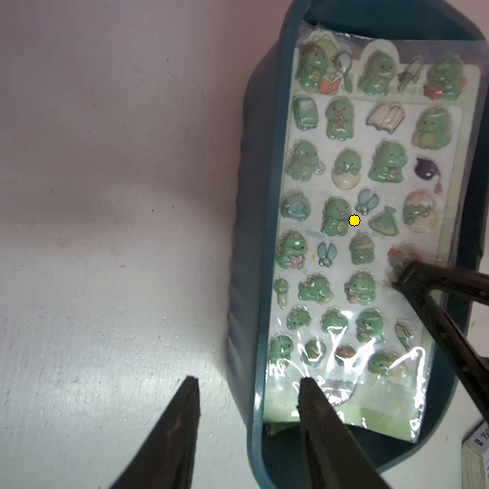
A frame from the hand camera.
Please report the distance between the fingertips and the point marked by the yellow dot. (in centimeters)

about 10.3 centimetres

